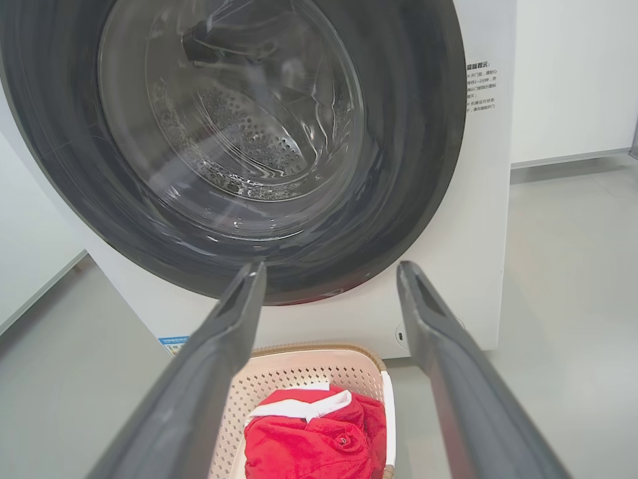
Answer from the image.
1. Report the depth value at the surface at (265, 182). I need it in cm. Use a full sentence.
Measured from the camera, the surface at (265, 182) is 47.8 cm away.
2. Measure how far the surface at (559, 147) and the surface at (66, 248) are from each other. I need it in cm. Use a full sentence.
Measured in 3D, the distance from the surface at (559, 147) to the surface at (66, 248) is 168.0 cm.
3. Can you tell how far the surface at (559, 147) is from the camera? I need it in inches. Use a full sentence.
The camera is separated from the surface at (559, 147) by 35.0 in.
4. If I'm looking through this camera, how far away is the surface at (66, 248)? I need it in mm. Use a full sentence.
In camera coordinates, the surface at (66, 248) has a depth of 1289 mm.
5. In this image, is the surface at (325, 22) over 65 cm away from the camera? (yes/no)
no
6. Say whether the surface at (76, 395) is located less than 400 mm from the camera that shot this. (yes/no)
no
